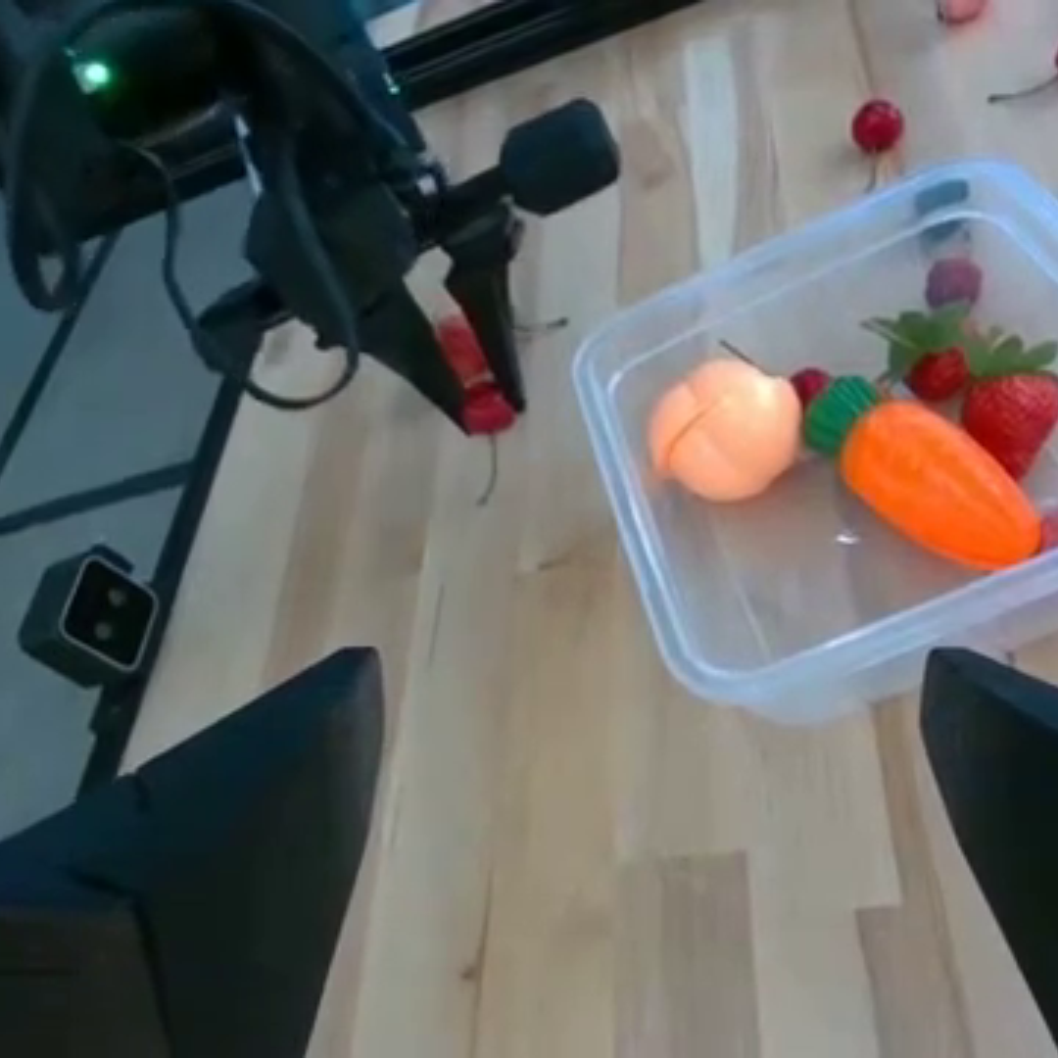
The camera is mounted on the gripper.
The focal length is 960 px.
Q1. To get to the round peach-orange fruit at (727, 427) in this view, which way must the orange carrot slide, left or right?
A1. left

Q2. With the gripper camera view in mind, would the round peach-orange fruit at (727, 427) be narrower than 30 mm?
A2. No.

